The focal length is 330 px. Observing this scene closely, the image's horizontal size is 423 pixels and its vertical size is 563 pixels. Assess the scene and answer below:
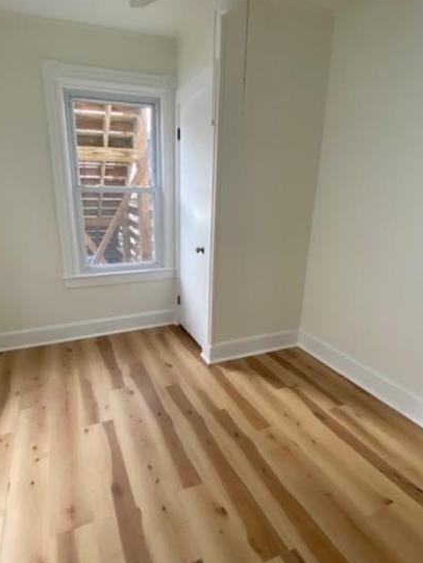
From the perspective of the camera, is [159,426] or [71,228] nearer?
[159,426]

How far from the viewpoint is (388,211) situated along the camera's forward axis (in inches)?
86.5

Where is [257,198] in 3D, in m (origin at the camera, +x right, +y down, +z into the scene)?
(0.33, -0.61, 2.49)

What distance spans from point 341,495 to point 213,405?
86 centimetres

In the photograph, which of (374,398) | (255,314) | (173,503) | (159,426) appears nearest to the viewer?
(173,503)

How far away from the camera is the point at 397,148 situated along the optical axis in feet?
6.88

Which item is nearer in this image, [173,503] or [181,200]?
[173,503]

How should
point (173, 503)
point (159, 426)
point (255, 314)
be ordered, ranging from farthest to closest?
point (255, 314) → point (159, 426) → point (173, 503)

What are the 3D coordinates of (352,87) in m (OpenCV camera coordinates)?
(0.94, -1.30, 2.32)

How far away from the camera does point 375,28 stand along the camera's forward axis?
212 cm

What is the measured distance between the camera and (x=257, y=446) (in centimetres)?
186

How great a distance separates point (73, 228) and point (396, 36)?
2.55 m

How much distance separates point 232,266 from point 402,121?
1.36 metres

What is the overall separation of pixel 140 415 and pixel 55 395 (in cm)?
63

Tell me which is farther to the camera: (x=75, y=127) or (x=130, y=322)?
(x=130, y=322)

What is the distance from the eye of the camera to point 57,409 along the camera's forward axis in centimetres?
205

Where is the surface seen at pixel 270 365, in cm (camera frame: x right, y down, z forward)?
(46, 68, 269)

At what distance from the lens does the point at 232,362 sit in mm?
2697

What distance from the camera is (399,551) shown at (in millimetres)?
1377

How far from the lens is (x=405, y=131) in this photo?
204 cm

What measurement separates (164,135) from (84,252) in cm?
123

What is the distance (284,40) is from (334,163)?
89 centimetres

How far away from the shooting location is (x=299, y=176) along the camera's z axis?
2.61 metres
